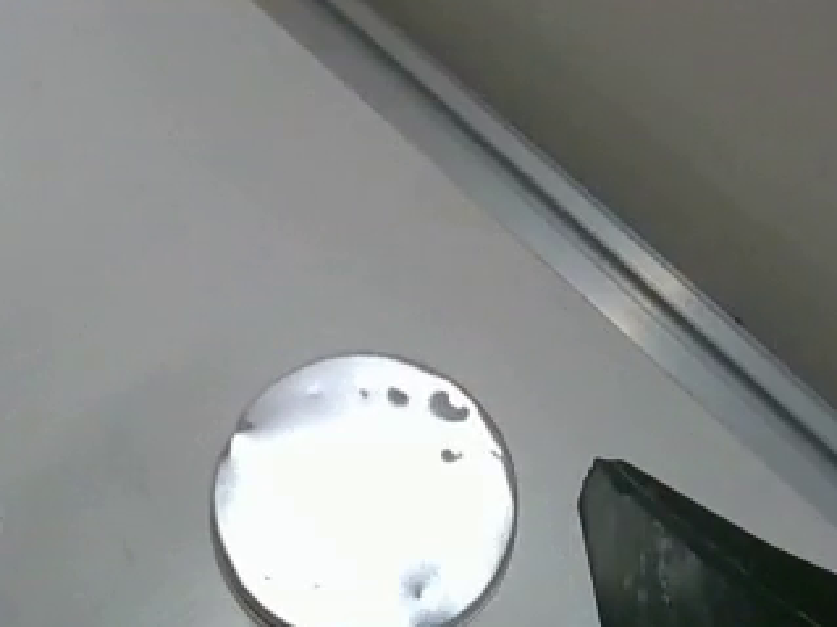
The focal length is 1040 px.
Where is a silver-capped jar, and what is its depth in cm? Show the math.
Location: (363, 505)
Edge pixels: (252, 403), (469, 620)
Span in the image = √((469 − 252)² + (620 − 403)²) = 307 px
Physical span ≈ 5.7 cm
Depth = focal length × physical span / span in the image = 1040 × 5.7 / 307 = 19.3 cm
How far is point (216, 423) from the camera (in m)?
0.357
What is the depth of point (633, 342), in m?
0.372
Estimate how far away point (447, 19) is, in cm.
43.4
